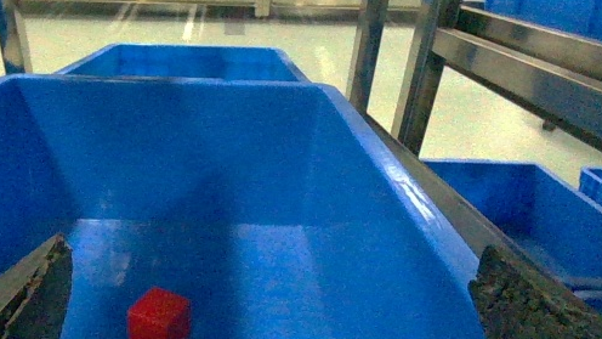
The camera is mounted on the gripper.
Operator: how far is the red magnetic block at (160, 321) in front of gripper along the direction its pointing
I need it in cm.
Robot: 17.2cm
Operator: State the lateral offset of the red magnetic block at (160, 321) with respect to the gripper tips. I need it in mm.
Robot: 65mm left
